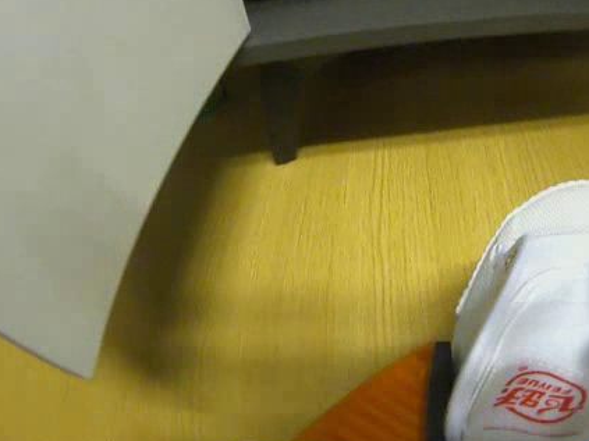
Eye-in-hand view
**Which is more close to camera, the white shoe at pixel (x=575, y=330) or the shoe cabinet at pixel (x=517, y=10)? Use a full sentence.**
In the depth comparison of the white shoe at pixel (x=575, y=330) and the shoe cabinet at pixel (x=517, y=10), the closer one is the white shoe.

**At what distance from the camera does the spot at (x=318, y=121) appear? Use a full sentence.**
The z-distance from the camera to the spot at (x=318, y=121) is 396 mm.

**The spot at (x=504, y=181) is less than 200 mm from camera, true?**
No.

**How far away from the viewer does the spot at (x=330, y=157) sit? Use a full sentence.**
From where the picture was taken, the spot at (x=330, y=157) is about 360 mm away.

